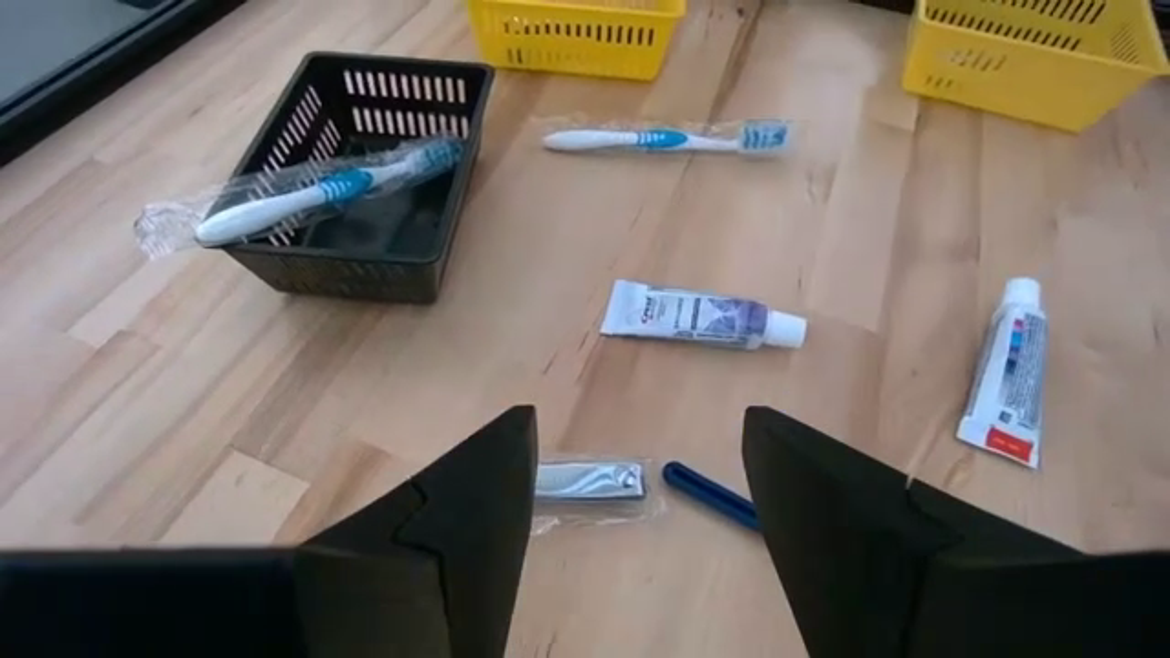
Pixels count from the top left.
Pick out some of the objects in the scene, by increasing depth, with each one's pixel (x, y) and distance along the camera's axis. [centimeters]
1. silver nail clipper: [582, 481]; 25.0 cm
2. dark blue plastic stick: [704, 490]; 25.6 cm
3. white toothpaste tube: [1002, 415]; 28.0 cm
4. white toothpaste tube: [635, 309]; 30.8 cm
5. black plastic basket: [393, 247]; 33.2 cm
6. blue white toothbrush: [437, 156]; 34.6 cm
7. blue white toothbrush: [755, 137]; 37.9 cm
8. yellow plastic basket: [1063, 64]; 38.2 cm

